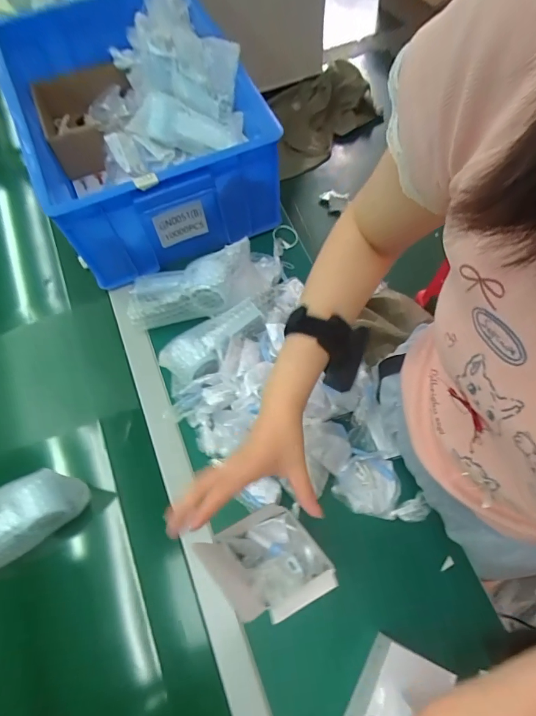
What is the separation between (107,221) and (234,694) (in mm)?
641

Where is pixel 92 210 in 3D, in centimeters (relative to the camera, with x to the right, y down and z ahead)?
(-23.3, -18.6, 58.3)

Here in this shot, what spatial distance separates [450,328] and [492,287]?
0.131ft

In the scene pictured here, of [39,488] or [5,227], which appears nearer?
[39,488]

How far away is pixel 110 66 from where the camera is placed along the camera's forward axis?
33.33 inches

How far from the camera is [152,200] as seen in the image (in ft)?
1.966

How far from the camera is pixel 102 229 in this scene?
61.3 centimetres

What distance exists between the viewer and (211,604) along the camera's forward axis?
1.439 feet

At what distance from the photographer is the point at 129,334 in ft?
2.141

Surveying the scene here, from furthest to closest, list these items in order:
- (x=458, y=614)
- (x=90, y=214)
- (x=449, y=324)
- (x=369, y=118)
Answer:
1. (x=369, y=118)
2. (x=90, y=214)
3. (x=458, y=614)
4. (x=449, y=324)

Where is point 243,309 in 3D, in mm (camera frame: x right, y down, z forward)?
(-34, -62, 604)

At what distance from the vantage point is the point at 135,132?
2.480ft

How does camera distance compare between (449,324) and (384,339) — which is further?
(384,339)

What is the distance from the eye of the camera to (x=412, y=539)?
46.8 centimetres

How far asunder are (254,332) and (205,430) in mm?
173

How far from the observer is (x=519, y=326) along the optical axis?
0.201 meters

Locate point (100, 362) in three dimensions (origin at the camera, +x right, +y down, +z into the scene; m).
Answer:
(-0.331, 0.021, 0.808)

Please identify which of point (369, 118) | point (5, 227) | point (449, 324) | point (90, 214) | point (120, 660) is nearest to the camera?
point (449, 324)

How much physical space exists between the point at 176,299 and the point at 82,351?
28.6cm

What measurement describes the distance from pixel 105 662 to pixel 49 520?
37.2cm

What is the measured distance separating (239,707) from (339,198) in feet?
6.081

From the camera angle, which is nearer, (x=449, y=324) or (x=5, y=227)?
(x=449, y=324)

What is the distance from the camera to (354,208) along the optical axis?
37.7cm
